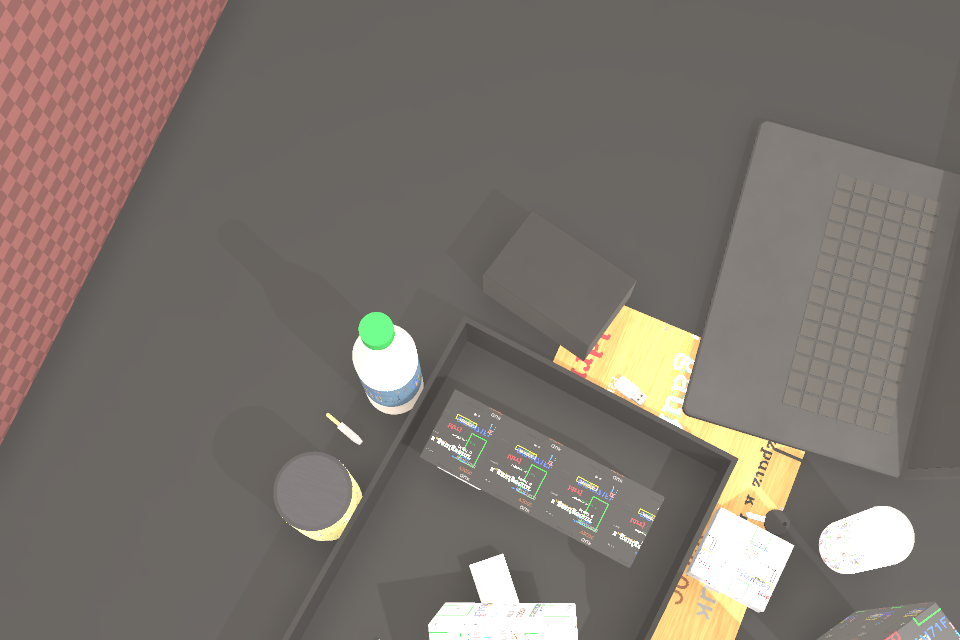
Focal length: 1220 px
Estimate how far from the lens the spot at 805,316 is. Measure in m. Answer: 1.28
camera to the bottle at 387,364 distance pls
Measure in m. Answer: 1.10
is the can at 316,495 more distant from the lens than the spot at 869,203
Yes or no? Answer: no
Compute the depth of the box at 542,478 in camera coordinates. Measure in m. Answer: 1.14
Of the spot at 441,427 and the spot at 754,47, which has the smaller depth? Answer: spot at 441,427
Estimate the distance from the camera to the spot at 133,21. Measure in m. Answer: 1.19
